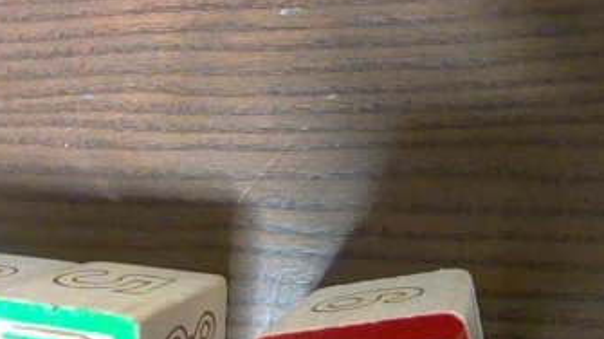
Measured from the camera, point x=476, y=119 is 3.9 inches away.
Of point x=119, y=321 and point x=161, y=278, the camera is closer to point x=119, y=321.
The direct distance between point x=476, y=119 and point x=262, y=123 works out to 1.5 inches.
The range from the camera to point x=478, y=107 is 3.9 inches.
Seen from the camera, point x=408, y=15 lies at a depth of 4.1 inches.
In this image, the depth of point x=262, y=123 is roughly 4.4 inches.
